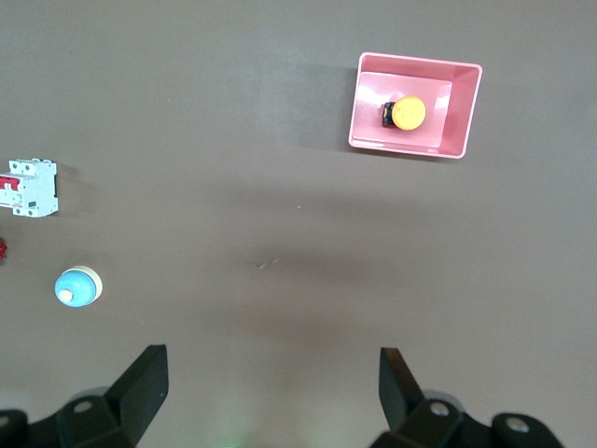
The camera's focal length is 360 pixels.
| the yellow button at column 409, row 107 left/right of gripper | right |
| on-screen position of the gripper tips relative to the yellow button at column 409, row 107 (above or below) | below |
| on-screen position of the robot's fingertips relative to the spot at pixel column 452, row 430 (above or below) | above |
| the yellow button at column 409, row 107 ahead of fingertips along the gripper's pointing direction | 10.8 in |
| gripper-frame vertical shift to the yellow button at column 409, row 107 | up 6.5 in |
